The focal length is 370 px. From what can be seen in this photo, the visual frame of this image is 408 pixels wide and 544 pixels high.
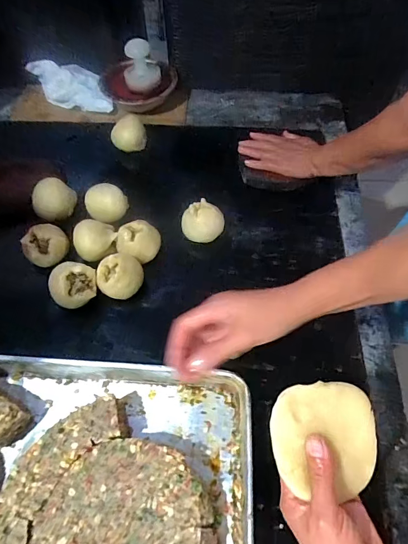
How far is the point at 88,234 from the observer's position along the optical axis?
2.036ft

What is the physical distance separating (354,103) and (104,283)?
90.2cm

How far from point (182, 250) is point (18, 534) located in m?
0.45

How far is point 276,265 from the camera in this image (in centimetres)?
65.8

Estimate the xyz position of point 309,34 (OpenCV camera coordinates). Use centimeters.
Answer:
(24.4, -55.1, 85.7)

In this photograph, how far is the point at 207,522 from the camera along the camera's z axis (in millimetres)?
413

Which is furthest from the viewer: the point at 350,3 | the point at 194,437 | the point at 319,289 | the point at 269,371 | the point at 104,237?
the point at 350,3

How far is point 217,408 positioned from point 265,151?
0.50 meters

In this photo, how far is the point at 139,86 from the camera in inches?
33.58

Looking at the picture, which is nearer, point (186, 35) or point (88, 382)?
point (88, 382)

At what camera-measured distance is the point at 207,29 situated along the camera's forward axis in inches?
34.64

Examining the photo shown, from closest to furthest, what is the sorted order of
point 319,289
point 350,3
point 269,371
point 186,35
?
point 319,289
point 269,371
point 350,3
point 186,35

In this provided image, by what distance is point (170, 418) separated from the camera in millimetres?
518

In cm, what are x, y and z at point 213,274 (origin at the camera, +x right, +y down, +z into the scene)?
(1.7, 0.4, 65.0)

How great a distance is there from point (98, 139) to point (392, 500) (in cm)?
82.4

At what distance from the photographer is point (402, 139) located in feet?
1.70

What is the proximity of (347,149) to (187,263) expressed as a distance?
12.90 inches

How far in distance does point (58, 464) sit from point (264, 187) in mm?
583

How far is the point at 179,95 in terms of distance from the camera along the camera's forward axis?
0.89 meters

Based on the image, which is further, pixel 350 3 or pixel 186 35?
pixel 186 35

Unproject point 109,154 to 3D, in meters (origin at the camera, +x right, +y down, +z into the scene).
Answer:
(-0.208, -0.258, 0.811)

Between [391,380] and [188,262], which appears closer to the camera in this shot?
[391,380]

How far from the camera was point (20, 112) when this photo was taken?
2.993 feet
